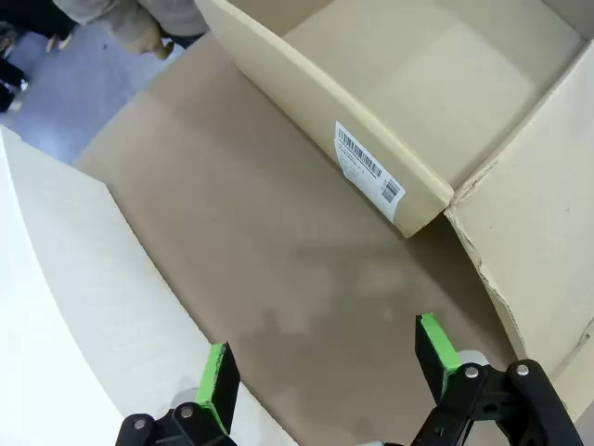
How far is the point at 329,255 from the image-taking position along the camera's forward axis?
0.823 ft

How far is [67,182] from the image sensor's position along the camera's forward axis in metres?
0.22

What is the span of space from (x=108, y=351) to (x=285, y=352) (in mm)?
140

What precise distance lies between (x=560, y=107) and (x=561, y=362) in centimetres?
20.9

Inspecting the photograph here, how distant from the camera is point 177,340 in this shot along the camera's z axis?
8.41 inches

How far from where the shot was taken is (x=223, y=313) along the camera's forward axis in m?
0.26

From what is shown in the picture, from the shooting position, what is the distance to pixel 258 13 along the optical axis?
238mm

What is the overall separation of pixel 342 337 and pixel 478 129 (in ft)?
0.66

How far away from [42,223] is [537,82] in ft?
1.32

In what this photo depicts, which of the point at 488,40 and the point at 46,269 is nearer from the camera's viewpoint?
the point at 46,269

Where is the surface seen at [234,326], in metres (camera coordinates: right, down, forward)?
(-0.050, 0.078, 0.256)

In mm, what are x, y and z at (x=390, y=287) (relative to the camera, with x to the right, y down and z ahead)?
(69, 44, 240)

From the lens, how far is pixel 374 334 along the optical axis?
237 millimetres

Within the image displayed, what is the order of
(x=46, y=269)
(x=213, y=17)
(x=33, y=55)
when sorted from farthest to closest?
(x=33, y=55) > (x=213, y=17) > (x=46, y=269)

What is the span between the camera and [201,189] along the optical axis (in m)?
0.28

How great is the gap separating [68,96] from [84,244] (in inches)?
78.49

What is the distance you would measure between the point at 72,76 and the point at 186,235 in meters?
2.04

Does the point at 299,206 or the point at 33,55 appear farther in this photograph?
the point at 33,55

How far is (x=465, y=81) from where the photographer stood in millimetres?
249

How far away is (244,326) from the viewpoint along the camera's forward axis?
255mm

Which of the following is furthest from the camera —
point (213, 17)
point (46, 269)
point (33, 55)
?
point (33, 55)

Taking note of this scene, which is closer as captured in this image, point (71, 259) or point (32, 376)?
point (71, 259)

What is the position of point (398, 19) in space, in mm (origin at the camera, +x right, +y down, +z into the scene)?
(96, -197, 267)
